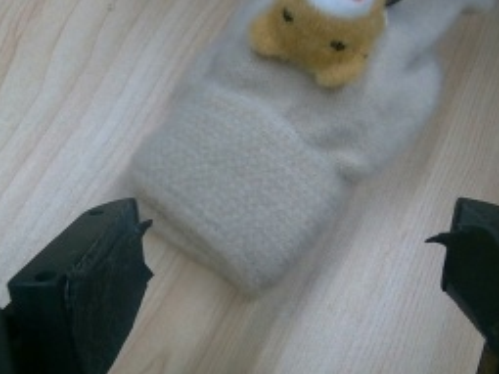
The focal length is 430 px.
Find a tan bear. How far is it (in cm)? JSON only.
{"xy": [319, 32], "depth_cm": 14.2}
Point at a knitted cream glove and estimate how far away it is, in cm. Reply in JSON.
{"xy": [261, 149], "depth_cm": 16.7}
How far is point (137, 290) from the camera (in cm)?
9.7
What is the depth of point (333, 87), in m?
0.159
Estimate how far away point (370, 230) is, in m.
0.202
